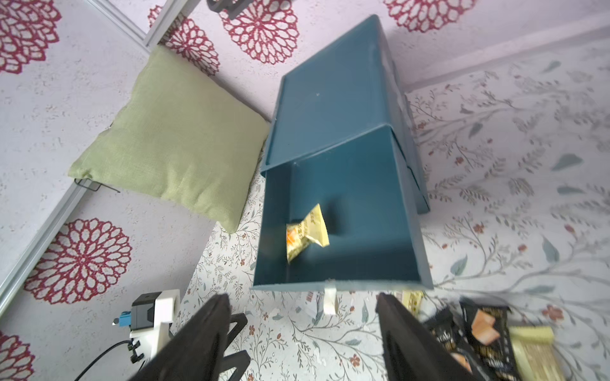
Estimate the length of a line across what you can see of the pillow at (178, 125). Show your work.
Real span ≈ 37.1 cm
Opposite edges: (154, 196), (198, 70)
Span in the image = √((198 - 154)² + (196 - 70)²) = 133 px
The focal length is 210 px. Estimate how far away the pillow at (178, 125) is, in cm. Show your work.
Depth = focal length · real span / span in the image = 210 · 37.1 / 133 = 58.6 cm
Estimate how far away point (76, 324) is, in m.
0.573
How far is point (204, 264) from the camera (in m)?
0.708
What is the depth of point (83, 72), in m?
0.578
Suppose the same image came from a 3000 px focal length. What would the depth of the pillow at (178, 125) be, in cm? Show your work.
Depth = focal length · real span / span in the image = 3000 · 37.1 / 133 = 836.8 cm
